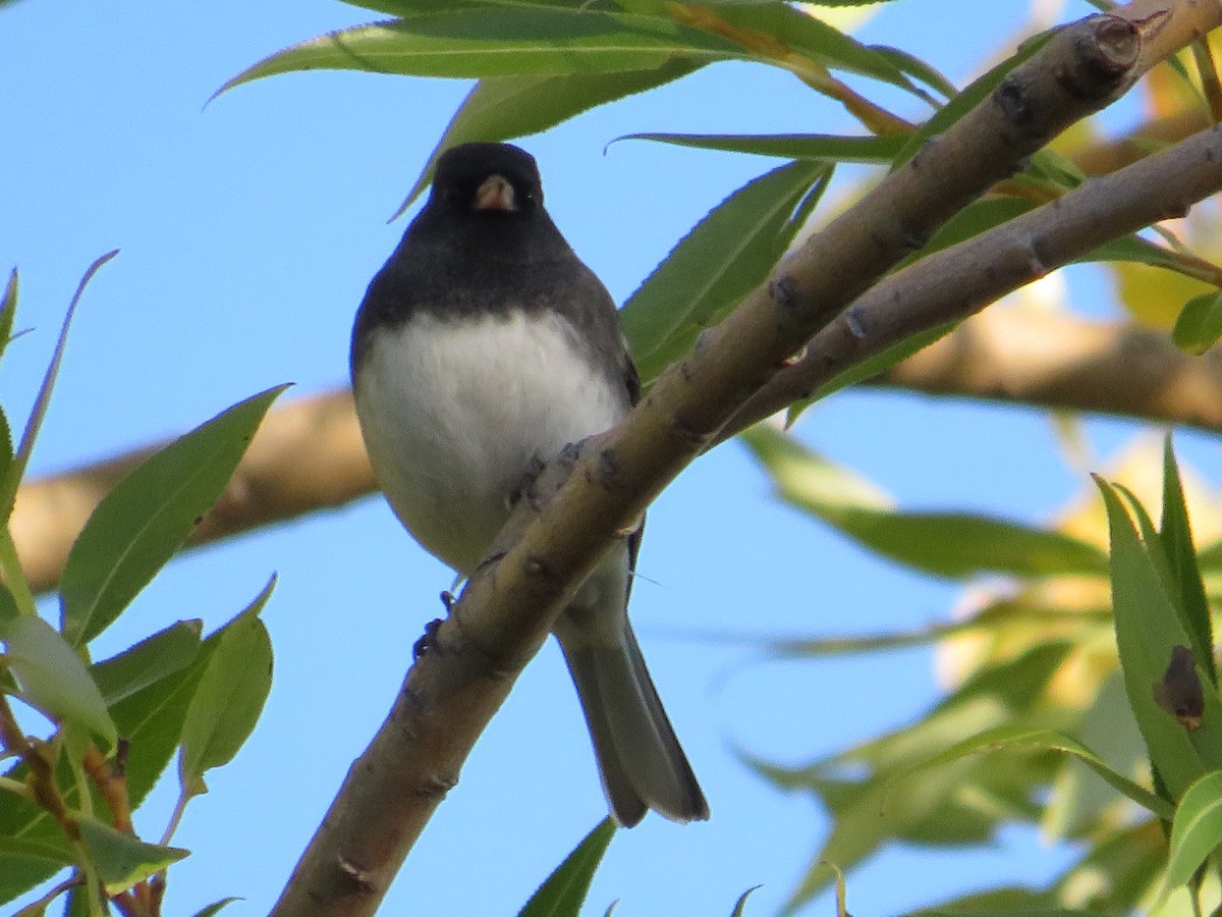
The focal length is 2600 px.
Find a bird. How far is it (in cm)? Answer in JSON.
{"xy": [506, 411], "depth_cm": 56.1}
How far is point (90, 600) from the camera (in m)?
0.426
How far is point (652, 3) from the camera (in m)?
0.457
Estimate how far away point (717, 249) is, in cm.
48.1
